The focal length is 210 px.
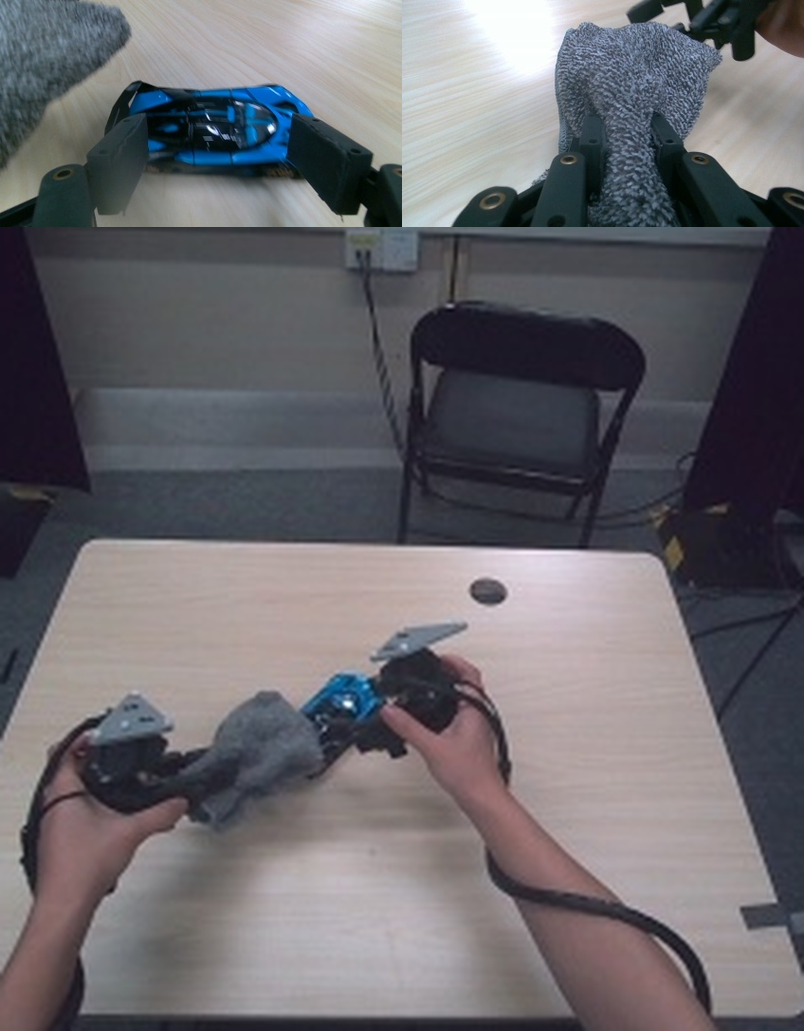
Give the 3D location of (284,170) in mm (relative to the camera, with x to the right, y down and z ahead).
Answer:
(54, 37, 131)

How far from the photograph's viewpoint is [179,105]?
0.145 metres

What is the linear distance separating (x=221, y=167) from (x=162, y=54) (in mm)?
156

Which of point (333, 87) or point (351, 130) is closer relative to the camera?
point (351, 130)

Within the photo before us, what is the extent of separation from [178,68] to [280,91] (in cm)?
11.1

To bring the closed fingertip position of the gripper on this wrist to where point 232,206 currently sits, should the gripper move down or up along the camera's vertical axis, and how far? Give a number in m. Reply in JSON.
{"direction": "down", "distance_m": 0.056}

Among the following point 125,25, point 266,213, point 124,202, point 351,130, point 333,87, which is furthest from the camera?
point 333,87

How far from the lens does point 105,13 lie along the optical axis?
0.106m

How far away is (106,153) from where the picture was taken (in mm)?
65

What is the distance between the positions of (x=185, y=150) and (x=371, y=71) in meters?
0.178

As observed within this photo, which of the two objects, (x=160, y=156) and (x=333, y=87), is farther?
(x=333, y=87)

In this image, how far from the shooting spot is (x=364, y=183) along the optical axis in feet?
0.217

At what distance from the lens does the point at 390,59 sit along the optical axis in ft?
0.604

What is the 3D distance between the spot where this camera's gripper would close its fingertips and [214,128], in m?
0.024

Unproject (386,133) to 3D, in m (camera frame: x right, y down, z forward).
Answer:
(0.135, 0.015, 0.148)

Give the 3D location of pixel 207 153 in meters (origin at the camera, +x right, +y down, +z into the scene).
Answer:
(0.004, 0.026, 0.132)

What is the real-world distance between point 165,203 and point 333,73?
180mm

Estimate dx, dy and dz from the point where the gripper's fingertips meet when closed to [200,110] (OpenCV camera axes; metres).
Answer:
(-0.009, -0.008, 0.029)

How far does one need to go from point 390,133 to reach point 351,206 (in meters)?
0.117

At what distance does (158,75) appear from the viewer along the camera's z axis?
8.56 inches

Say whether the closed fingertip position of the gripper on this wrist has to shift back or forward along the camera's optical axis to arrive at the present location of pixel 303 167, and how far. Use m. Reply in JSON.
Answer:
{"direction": "back", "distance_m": 0.023}

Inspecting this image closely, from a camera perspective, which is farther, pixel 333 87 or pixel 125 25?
pixel 333 87

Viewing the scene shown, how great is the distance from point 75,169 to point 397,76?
9.39 inches

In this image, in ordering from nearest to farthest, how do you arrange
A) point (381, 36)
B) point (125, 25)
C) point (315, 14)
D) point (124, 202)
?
point (124, 202) → point (125, 25) → point (381, 36) → point (315, 14)

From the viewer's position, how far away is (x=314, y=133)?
0.080m

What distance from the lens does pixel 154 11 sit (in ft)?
0.959

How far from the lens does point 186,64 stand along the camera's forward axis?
22.0 centimetres
